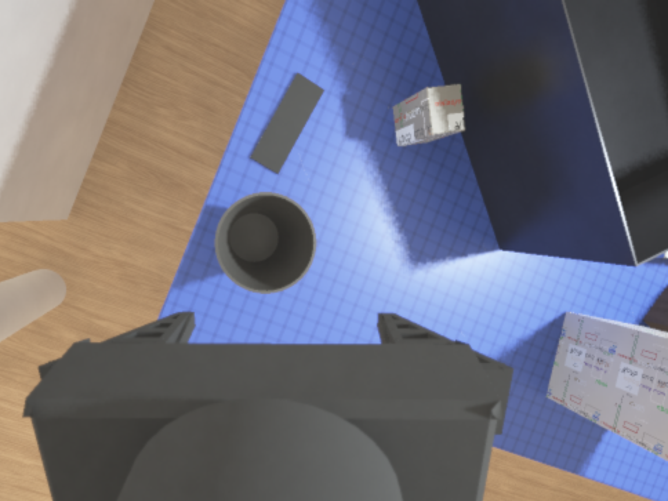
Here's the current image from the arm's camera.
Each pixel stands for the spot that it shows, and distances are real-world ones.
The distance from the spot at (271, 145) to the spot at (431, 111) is 13.7 cm.
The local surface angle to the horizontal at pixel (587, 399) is 90 degrees.
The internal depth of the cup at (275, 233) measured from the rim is 8.7 cm.
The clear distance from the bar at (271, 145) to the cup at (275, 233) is 3.6 cm.
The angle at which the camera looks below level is 74 degrees.
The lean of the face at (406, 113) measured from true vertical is 0 degrees.
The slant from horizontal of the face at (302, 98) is 0 degrees.
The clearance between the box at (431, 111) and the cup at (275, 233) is 12.3 cm.
